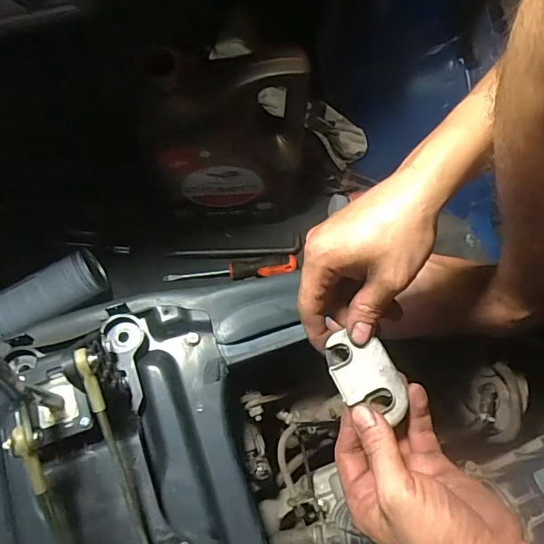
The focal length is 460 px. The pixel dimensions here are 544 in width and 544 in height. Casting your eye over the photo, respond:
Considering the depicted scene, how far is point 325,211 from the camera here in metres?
0.75

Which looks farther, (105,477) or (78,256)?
(78,256)

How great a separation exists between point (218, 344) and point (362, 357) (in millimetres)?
169

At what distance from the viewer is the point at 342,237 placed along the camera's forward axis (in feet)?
1.00

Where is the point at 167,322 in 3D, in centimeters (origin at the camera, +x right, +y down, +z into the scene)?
(-10.0, 4.9, 44.4)

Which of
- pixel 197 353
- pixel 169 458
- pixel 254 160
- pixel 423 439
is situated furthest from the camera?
pixel 254 160

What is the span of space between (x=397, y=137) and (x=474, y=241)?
22.2 centimetres

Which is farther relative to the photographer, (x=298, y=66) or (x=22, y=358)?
(x=298, y=66)

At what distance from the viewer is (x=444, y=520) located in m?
0.25

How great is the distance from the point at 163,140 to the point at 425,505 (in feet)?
1.43

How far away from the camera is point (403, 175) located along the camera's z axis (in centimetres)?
30.4

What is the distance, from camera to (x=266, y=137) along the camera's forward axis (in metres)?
0.57

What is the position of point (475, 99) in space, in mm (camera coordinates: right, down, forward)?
(133, -113, 302)

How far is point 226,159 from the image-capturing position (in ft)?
1.83

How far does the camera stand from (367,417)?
0.30m

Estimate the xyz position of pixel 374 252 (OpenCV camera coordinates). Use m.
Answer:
(0.066, -0.013, 0.296)

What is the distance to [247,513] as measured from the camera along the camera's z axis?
1.286 ft

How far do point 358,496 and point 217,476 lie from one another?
0.15 metres

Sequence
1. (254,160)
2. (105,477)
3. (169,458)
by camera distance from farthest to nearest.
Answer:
(254,160) → (169,458) → (105,477)

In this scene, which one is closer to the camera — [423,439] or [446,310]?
[423,439]

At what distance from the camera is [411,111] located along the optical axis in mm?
707

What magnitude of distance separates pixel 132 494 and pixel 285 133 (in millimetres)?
441

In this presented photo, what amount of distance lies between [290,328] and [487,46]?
19.00 inches
